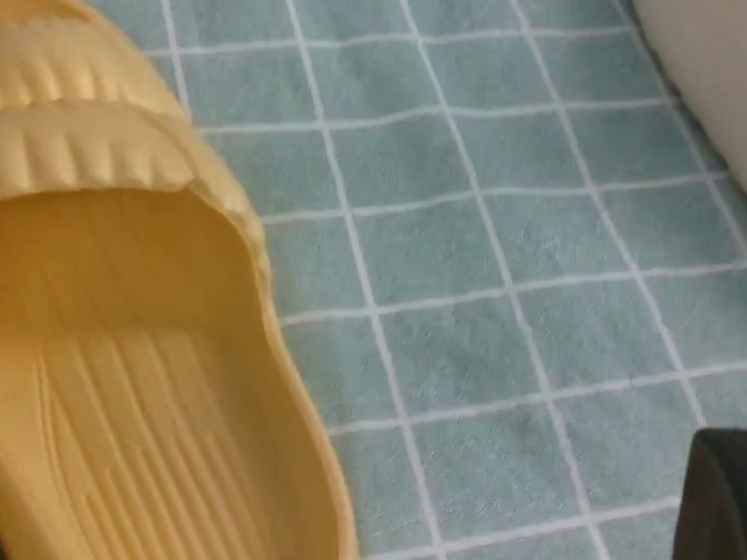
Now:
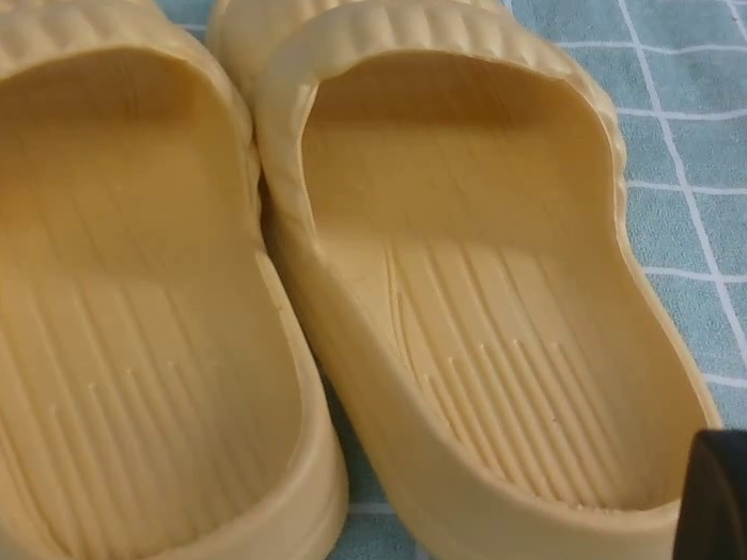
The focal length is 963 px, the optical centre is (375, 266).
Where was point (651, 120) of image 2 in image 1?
[314, 134]
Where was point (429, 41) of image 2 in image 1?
[28, 180]
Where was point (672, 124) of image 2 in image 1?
[335, 136]
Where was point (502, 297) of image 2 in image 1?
[157, 393]
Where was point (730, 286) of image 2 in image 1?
[384, 318]
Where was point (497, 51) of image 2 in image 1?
[107, 177]
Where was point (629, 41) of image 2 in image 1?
[293, 37]
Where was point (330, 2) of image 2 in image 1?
out of view
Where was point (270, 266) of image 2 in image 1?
out of view
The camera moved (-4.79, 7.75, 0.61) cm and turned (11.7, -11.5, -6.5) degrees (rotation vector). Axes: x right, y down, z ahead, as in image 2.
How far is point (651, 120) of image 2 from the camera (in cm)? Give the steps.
Same point in image 1: (314, 134)
Lens distortion: small
Corrected for the turn = (314, 134) rotated by (-11.7, 11.5, 6.5) degrees = (512, 337)
Disparity in y = 337 - 120 = 217 px
Pixels from centre = 337 - 266 = 71 px
Depth = (focal length * move down - pixels from centre * move ahead) / disparity = (963 * 7.75 - 71 * 0.61) / 217 = (7463.25 - 43.31) / 217 = 7419.94 / 217 = 34.2 cm
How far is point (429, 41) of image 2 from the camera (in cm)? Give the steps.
Same point in image 1: (28, 180)
Lens distortion: small
Corrected for the turn = (28, 180) rotated by (-11.7, 11.5, 6.5) degrees = (235, 351)
Disparity in y = 351 - 41 = 310 px
Pixels from centre = 351 - 266 = 85 px
Depth = (focal length * move down - pixels from centre * move ahead) / disparity = (963 * 7.75 - 85 * 0.61) / 310 = (7463.25 - 51.85) / 310 = 7411.4 / 310 = 23.9 cm
